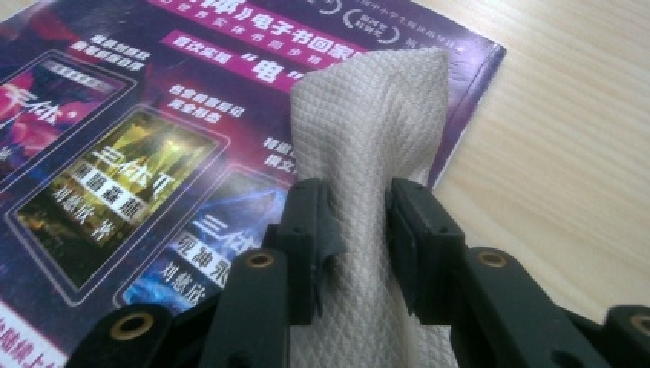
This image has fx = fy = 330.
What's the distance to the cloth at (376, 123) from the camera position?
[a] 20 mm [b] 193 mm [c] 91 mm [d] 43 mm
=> [c]
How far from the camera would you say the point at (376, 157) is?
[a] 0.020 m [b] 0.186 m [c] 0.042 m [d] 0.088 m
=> [d]
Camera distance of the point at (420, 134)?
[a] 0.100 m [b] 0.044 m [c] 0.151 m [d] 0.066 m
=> [a]
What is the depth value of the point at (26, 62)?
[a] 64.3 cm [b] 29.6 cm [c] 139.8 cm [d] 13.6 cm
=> [d]
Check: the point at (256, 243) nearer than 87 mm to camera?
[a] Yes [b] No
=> [b]
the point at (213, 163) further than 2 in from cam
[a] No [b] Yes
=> [b]
